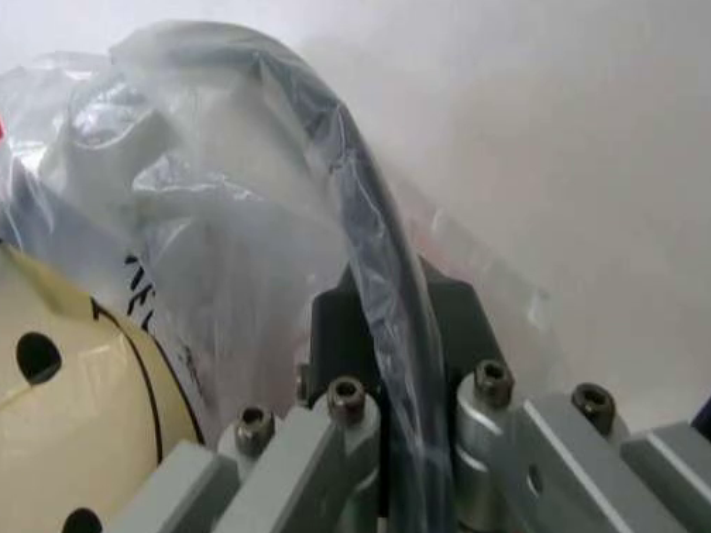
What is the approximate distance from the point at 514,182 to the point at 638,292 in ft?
0.469

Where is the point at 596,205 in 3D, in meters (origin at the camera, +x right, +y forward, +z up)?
(0.208, 0.405, 0.040)

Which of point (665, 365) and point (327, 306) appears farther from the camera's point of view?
point (665, 365)

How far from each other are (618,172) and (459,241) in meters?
0.145

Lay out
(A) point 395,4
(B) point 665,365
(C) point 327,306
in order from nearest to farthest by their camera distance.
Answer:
1. (C) point 327,306
2. (A) point 395,4
3. (B) point 665,365

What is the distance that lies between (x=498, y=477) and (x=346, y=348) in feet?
0.124

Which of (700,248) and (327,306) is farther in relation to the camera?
(700,248)

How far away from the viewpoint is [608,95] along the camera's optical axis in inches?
15.17

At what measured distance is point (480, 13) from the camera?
36.8cm

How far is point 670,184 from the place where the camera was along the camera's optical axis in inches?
15.90

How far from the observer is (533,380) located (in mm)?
373

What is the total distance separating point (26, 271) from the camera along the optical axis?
0.155 metres

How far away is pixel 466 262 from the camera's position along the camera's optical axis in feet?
1.248

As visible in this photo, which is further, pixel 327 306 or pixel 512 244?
pixel 512 244

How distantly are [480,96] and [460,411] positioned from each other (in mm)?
324

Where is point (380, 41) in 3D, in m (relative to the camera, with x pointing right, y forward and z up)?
(0.019, 0.369, 0.135)

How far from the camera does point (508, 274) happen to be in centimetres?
40.9

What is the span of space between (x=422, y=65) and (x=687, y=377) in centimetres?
33.7

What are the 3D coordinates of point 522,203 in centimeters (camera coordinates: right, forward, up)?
(14.4, 40.2, 4.1)

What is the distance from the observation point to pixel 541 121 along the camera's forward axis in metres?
0.387

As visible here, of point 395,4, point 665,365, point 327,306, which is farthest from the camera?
point 665,365

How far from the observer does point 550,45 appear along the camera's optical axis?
37.5 centimetres

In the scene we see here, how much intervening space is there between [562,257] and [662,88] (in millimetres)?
128
